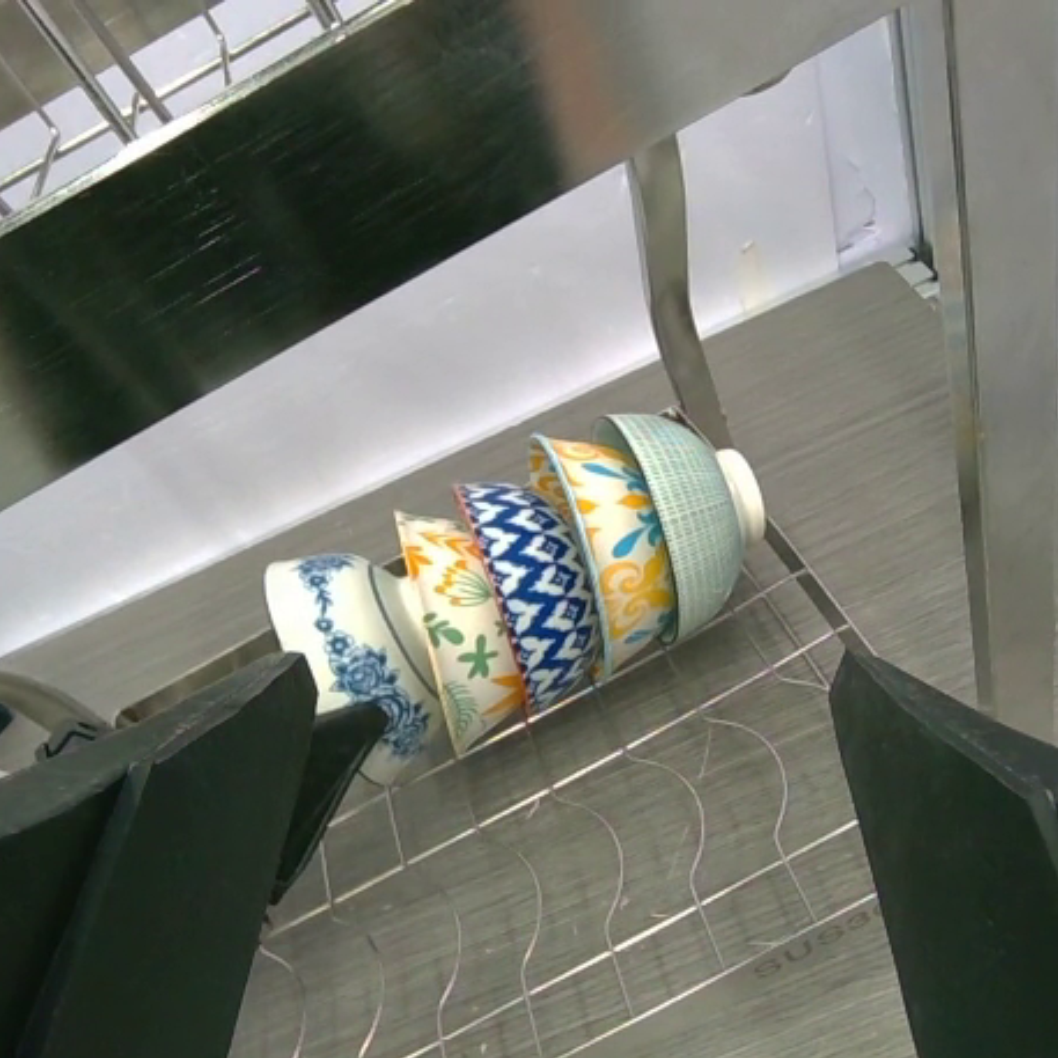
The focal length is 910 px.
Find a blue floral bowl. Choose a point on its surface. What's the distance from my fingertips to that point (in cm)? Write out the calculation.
Where the fingertips would meet: at (569, 675), depth ≈ 14.9 cm
Blue floral bowl: at (531, 549), depth ≈ 38.2 cm
Ahead = object depth − fingertip depth = 38.2 − 14.9 = 23.3 cm
Right of the fingertips ≈ -1.9 cm
Down from the fingertips ≈ -2.5 cm
Distance = √(ahead² + right² + down²) = √(23.3² + (-1.9)² + (-2.5)²) = 23.5 cm
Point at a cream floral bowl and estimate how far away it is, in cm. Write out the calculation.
Pixel: (591, 485)
Opposite edges: (573, 442), (647, 644)
Size in pixels = √((647 − 573)² + (644 − 442)²) = 215 px
True size ≈ 9.4 cm
Distance from the camera = focal length × true size ÷ size in pixels = 910 × 9.4 ÷ 215 = 39.8 cm
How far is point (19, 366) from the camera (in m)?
0.12
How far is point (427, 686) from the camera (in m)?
0.40
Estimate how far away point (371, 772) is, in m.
0.40
